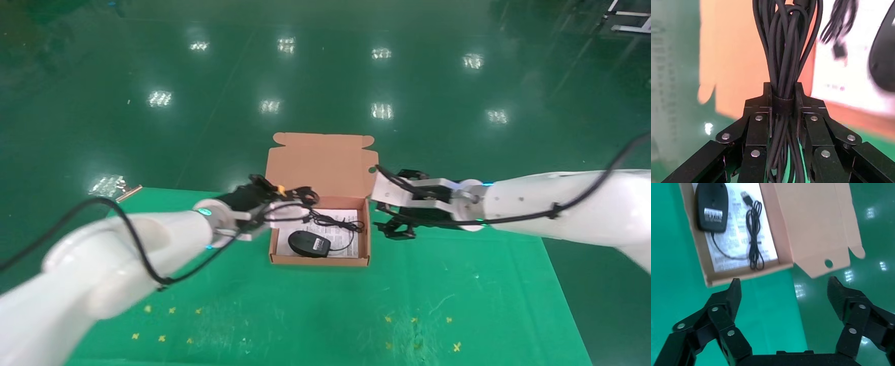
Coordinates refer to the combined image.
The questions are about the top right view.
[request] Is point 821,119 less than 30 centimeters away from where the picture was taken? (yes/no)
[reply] yes
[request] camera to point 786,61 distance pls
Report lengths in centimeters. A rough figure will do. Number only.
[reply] 14
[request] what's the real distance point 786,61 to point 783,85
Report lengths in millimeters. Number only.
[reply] 18
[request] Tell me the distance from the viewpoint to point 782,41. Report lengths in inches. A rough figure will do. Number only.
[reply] 6
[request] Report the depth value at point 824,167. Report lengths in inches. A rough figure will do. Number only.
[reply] 3
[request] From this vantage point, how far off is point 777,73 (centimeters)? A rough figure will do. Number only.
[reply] 15
